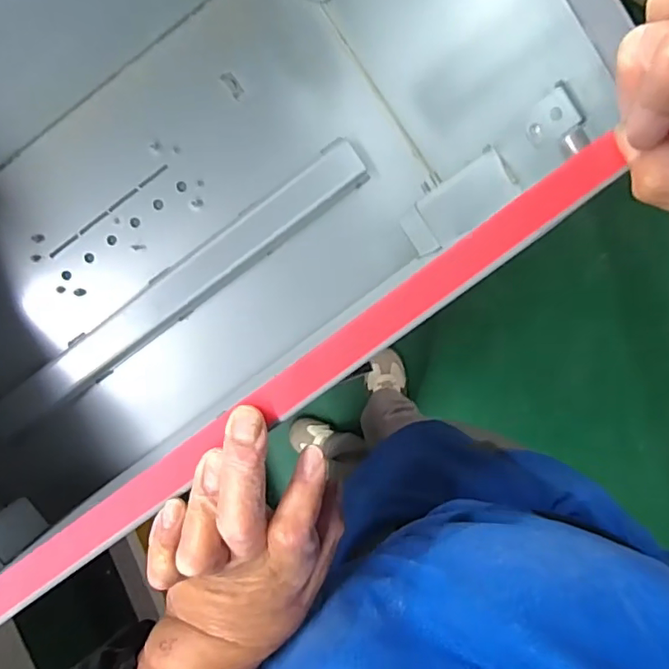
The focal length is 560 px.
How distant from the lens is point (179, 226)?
1.746 feet

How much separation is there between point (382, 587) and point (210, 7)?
50.9cm

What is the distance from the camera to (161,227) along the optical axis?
533 mm

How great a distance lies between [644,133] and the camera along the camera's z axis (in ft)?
0.695

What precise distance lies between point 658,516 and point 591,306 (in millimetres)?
509

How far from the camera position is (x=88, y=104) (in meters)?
0.520

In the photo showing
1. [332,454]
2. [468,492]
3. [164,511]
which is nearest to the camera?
[164,511]

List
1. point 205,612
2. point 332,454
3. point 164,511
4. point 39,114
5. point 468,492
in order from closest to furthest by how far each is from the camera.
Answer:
point 164,511 < point 205,612 < point 468,492 < point 39,114 < point 332,454

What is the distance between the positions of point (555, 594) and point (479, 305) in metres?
1.001

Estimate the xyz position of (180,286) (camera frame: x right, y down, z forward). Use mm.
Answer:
(-147, -44, 532)

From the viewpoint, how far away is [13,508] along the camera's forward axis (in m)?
0.449

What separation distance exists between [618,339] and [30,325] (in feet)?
3.828

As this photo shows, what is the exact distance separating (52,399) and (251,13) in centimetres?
40.0

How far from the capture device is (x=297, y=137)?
1.962ft

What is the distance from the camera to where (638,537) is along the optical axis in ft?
1.397

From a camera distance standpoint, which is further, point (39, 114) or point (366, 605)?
point (39, 114)

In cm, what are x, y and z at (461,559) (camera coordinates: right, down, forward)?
(6.2, 11.0, 26.7)

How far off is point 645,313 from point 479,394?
402 mm

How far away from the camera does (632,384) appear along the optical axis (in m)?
1.266

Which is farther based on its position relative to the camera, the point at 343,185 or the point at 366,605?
the point at 343,185

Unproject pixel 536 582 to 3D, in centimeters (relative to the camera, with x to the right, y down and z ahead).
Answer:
(8.9, 11.0, 24.1)

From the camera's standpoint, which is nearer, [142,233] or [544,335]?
[142,233]

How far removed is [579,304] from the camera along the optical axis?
1232 millimetres
